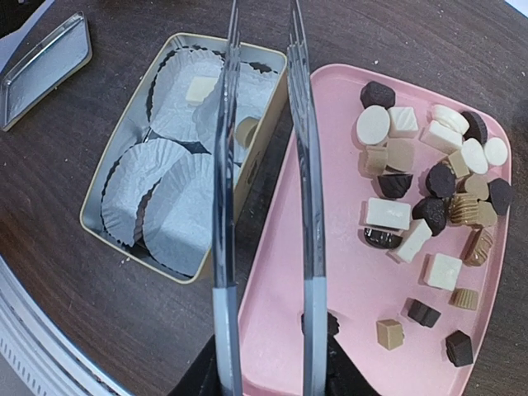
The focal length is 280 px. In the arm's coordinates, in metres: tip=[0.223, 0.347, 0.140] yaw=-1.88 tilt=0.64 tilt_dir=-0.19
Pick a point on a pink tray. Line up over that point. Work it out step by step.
Pink tray: pixel (371, 288)
Where the gripper would land: (286, 298)
Offset right in the picture ≈ 0.070 m
Offset up in the picture ≈ 0.004 m
Picture right, in the arm's axes = (cos(yaw), sin(yaw)) = (cos(-1.88), sin(-1.88)) = (-0.304, -0.953)
Picture up, in the arm's axes = (-sin(yaw), cos(yaw)) = (0.953, -0.304)
Move = offset right × picture right + offset up × picture up = 0.070 × (-0.304, -0.953) + 0.004 × (0.953, -0.304) = (-0.017, -0.068) m
Target = tip + move = (0.223, 0.347) + (-0.017, -0.068) = (0.206, 0.279) m
Length of the move = √((-0.017)² + (-0.068)²) = 0.070 m
Lined up already (within 0.02 m)? 0.070 ≥ 0.02, so no
